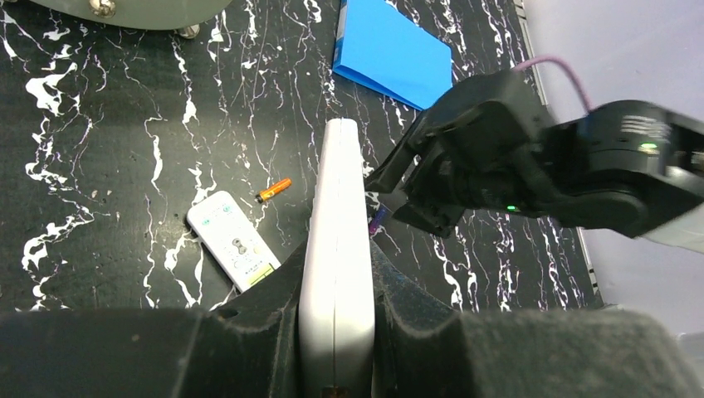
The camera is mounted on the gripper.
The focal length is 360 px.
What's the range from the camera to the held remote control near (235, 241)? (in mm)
365
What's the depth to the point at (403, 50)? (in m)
0.574
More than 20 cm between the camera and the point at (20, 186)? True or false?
True
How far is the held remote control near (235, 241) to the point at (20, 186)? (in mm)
188
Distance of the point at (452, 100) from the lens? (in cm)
26.8
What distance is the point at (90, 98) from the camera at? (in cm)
34.9
